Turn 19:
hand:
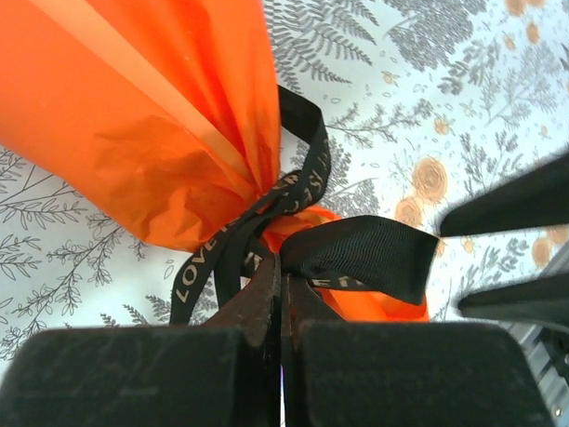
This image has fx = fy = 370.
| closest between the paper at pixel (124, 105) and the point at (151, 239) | paper at pixel (124, 105) |
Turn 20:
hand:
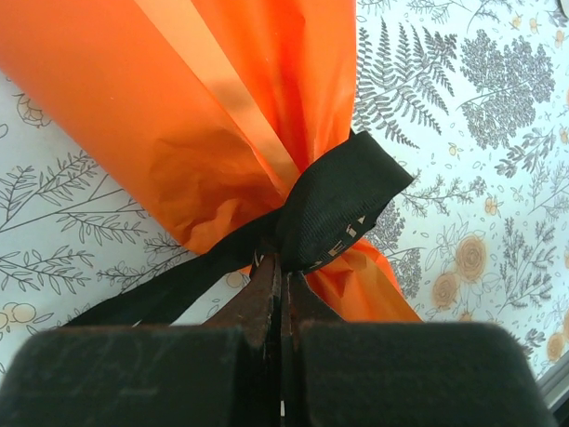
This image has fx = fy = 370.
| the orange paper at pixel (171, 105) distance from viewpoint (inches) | 5.7 |
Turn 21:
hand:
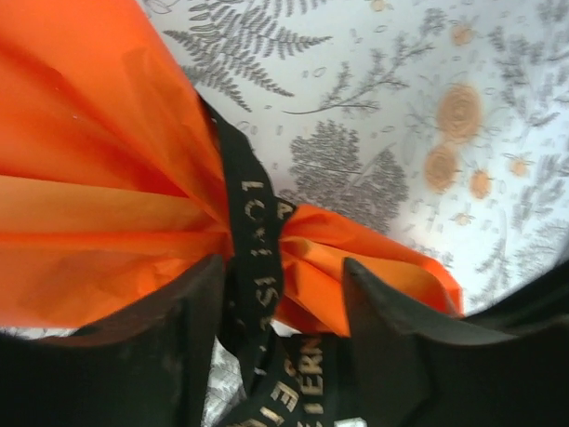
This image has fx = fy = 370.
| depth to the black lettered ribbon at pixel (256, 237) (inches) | 6.2 |
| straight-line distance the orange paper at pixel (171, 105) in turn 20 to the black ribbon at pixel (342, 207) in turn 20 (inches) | 3.2 |
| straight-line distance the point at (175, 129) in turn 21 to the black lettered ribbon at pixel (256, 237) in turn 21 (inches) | 2.3 |
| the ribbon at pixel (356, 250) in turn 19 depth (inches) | 4.9 |
